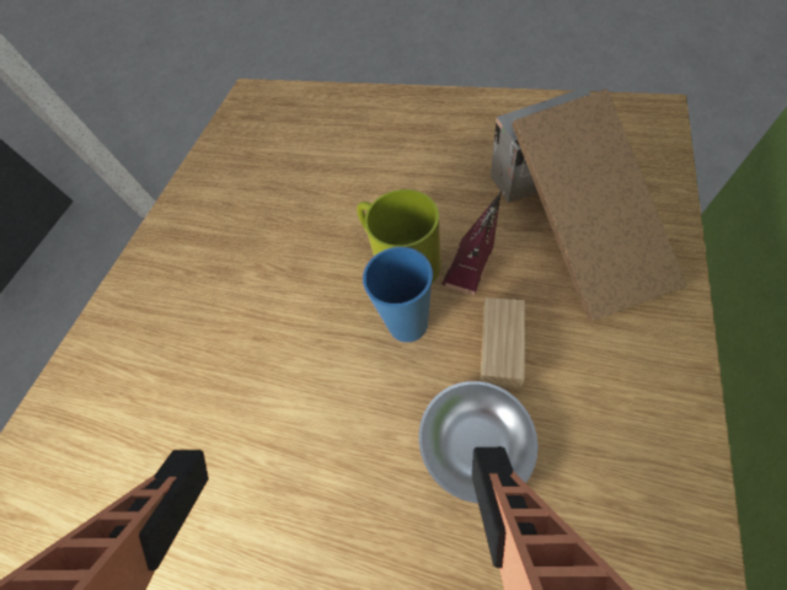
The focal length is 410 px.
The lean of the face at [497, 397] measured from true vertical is 40 deg.
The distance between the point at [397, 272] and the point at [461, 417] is 170mm.
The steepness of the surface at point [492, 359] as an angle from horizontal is 0 deg.
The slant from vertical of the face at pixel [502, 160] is 0 deg.
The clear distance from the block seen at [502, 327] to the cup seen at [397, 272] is 62mm.
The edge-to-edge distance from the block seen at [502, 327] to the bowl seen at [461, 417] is 4mm.
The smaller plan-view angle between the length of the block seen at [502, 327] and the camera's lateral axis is 82 deg.
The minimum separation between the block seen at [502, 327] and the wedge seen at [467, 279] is 25mm.
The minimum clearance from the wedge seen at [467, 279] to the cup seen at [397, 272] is 44mm.
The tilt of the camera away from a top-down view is 30 deg.
